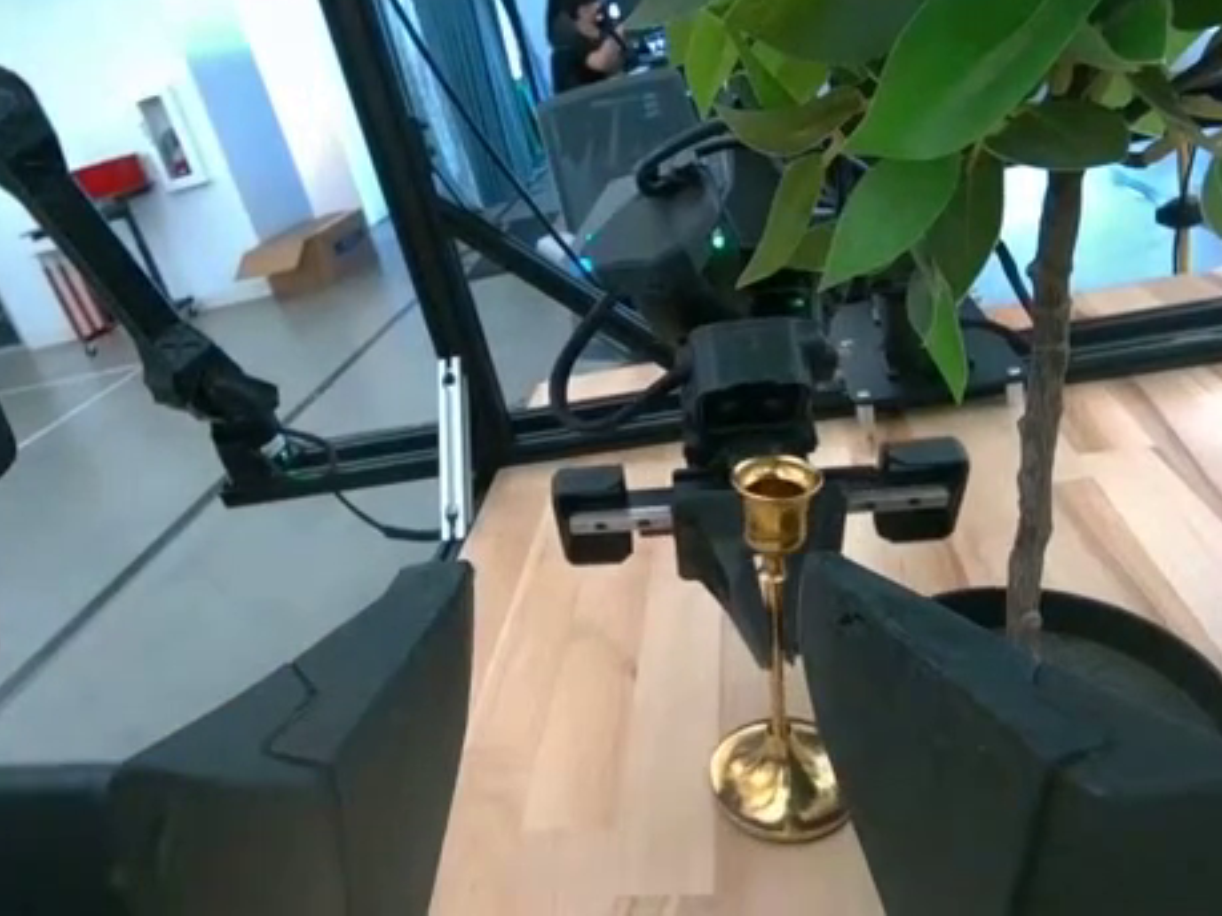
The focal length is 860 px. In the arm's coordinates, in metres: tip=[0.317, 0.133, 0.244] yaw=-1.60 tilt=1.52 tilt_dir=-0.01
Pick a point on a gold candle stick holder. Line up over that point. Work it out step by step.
Gold candle stick holder: pixel (773, 778)
Where the gripper would land: below the picture
Gap right in the picture ≈ 0.024 m
Gap up in the picture ≈ 0.205 m
Picture right, in the arm's axes = (cos(yaw), sin(yaw)) = (cos(-1.60), sin(-1.60)) = (-0.029, -1.000)
Picture up, in the arm's axes = (-sin(yaw), cos(yaw)) = (1.000, -0.029)
Move = gap right × picture right + gap up × picture up = 0.024 × (-0.029, -1.000) + 0.205 × (1.000, -0.029) = (0.204, -0.030) m
Goal = tip + move = (0.317, 0.133) + (0.204, -0.030) = (0.521, 0.103) m
Distance to move = √(0.204² + (-0.030)²) = 0.206 m
Lined up already (within 0.02 m)? 0.206 ≥ 0.02, so no
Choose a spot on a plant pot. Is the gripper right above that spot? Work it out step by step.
Plant pot: pixel (1111, 648)
Where the gripper would land: below the picture
Gap right in the picture ≈ 0.146 m
Gap up in the picture ≈ 0.155 m
Picture right, in the arm's axes = (cos(yaw), sin(yaw)) = (cos(-1.60), sin(-1.60)) = (-0.029, -1.000)
Picture up, in the arm's axes = (-sin(yaw), cos(yaw)) = (1.000, -0.029)
Move = gap right × picture right + gap up × picture up = 0.146 × (-0.029, -1.000) + 0.155 × (1.000, -0.029) = (0.151, -0.150) m
Goal = tip + move = (0.317, 0.133) + (0.151, -0.150) = (0.468, -0.017) m
Distance to move = √(0.151² + (-0.150)²) = 0.213 m
Lined up (within 0.02 m)? 0.213 ≥ 0.02, so no
